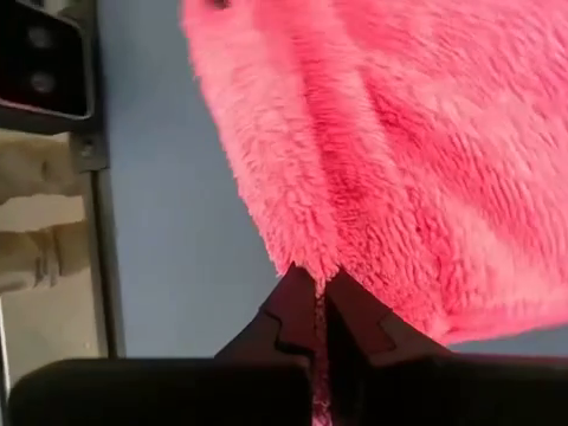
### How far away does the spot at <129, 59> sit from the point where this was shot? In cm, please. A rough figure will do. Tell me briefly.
Looking through the camera, the spot at <129, 59> is about 17 cm away.

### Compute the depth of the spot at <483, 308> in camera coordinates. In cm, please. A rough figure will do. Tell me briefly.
The estimated depth of the spot at <483, 308> from the camera is 11 cm.

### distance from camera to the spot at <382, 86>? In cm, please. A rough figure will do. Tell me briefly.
The camera is separated from the spot at <382, 86> by 12 cm.

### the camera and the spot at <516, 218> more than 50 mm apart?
yes

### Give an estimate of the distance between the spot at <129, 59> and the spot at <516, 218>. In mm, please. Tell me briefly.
Going straight from the spot at <129, 59> to the spot at <516, 218> covers 168 mm.

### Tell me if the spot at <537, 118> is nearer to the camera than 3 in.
no

